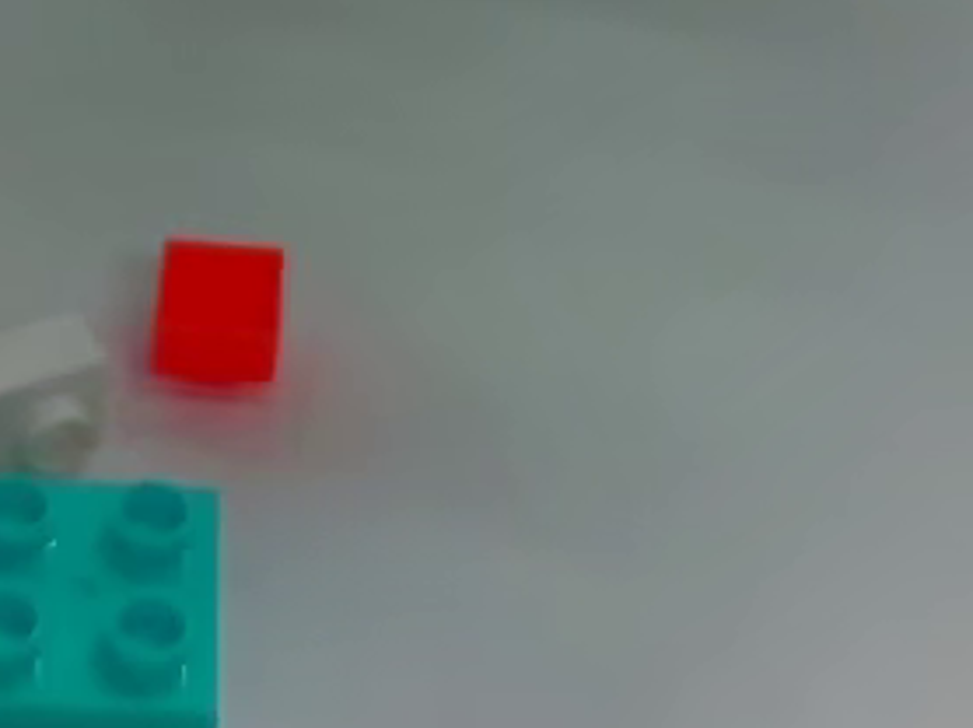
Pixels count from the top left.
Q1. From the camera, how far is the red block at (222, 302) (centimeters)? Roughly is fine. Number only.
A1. 27

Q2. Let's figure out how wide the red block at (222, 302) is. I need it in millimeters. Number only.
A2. 15

